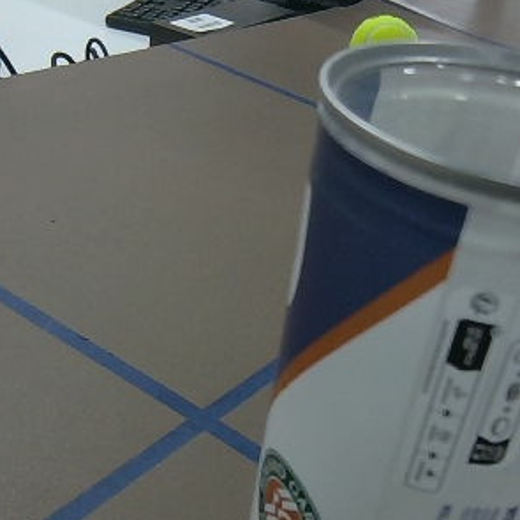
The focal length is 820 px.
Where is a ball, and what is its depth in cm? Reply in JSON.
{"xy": [383, 27], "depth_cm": 78.9}
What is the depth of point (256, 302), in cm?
46.8
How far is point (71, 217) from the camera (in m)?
0.514
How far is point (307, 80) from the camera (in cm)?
80.0
